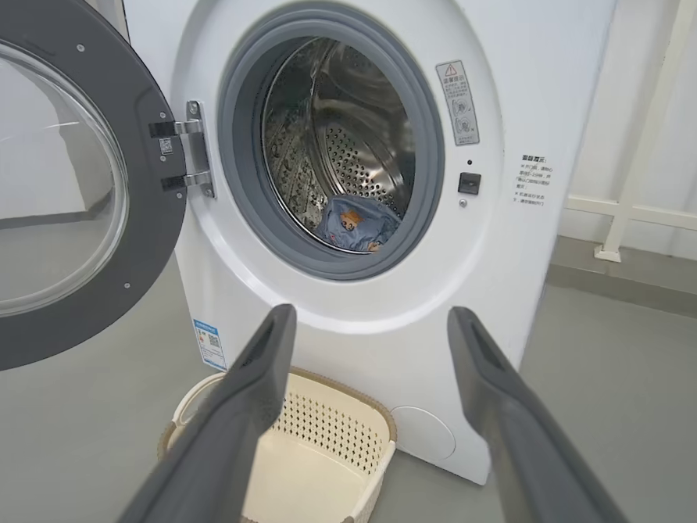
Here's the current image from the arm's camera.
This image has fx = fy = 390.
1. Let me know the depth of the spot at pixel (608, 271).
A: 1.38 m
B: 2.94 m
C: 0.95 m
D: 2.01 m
C: 0.95 m
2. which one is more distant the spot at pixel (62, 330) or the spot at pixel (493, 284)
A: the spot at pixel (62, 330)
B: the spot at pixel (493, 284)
A: the spot at pixel (62, 330)
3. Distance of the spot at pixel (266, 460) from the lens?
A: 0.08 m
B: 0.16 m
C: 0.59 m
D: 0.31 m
C: 0.59 m
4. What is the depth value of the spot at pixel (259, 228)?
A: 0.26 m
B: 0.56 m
B: 0.56 m
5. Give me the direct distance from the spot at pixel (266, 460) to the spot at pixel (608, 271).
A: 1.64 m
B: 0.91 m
B: 0.91 m
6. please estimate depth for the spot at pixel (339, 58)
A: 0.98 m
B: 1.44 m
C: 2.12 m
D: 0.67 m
D: 0.67 m
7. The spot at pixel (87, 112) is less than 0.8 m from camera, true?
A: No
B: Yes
B: Yes
